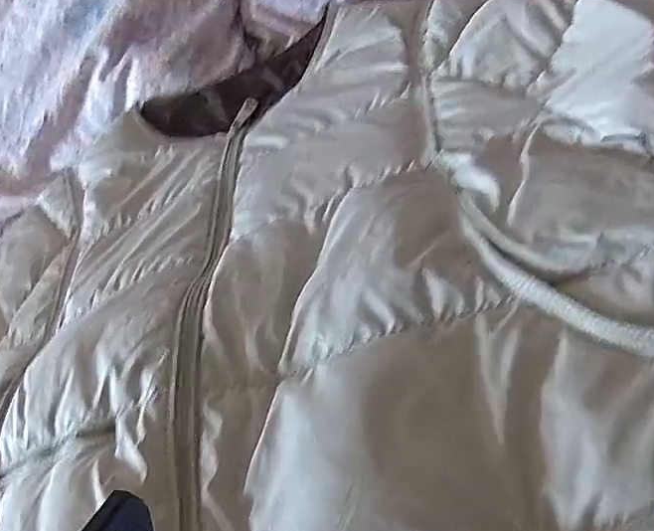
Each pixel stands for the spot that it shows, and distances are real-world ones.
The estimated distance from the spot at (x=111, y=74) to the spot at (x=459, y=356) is 45.8 cm.
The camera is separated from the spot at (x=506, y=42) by 37.5 cm.
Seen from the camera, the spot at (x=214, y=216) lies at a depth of 39.9 cm.
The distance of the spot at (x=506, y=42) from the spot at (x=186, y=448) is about 31.3 cm.
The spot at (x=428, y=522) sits 19.3 cm from the camera.
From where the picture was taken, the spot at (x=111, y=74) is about 54.1 cm away.
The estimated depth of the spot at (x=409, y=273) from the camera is 26.5 cm.
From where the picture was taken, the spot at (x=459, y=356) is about 23.6 cm away.
